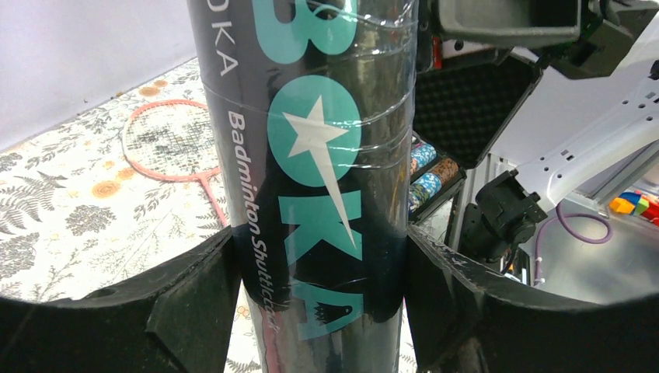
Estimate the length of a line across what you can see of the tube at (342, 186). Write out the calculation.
Actual size ≈ 5.7 cm
Edge pixels: (224, 186), (407, 186)
Size in pixels = 407 - 224 = 183 px
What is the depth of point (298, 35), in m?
0.07
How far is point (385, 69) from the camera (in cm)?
8.4
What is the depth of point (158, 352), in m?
0.07
